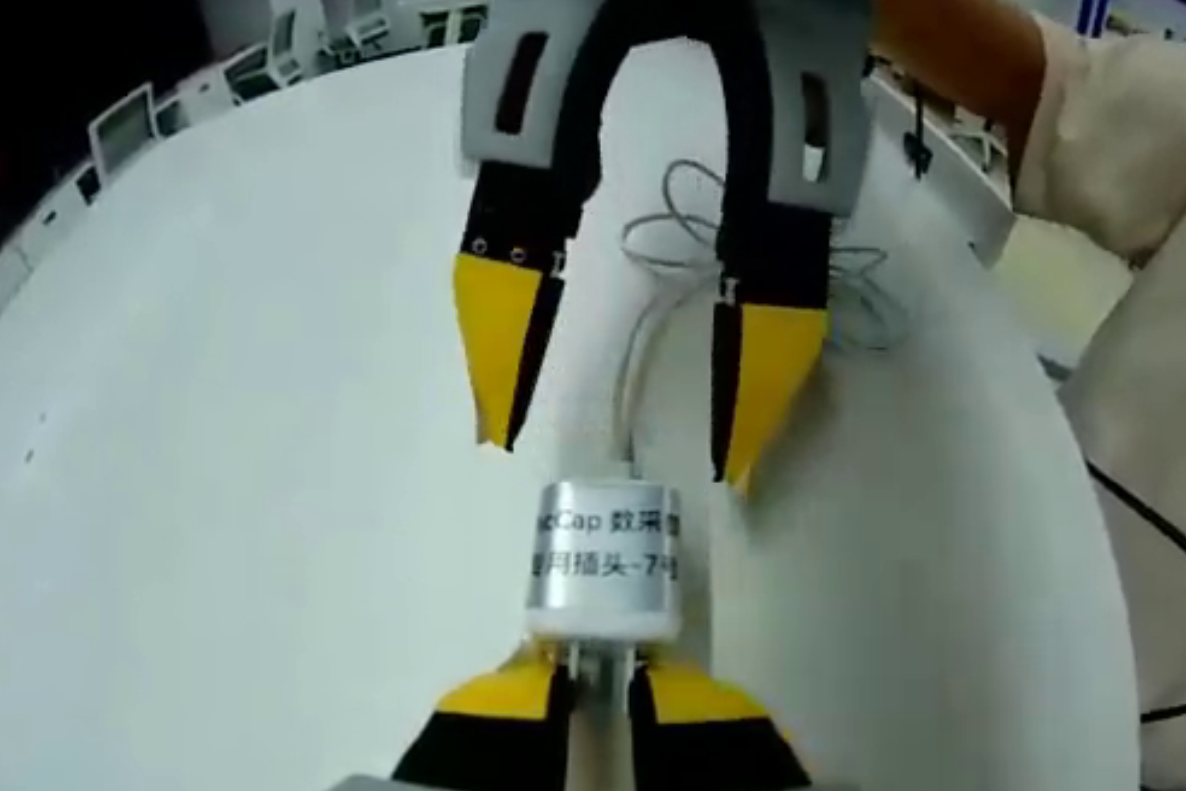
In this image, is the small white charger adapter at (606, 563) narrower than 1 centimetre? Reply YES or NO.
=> NO.
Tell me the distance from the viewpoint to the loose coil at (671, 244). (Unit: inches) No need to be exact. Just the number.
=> 9
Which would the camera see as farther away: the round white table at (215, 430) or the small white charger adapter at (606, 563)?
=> round white table
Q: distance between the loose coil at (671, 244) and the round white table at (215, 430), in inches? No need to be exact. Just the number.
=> 9
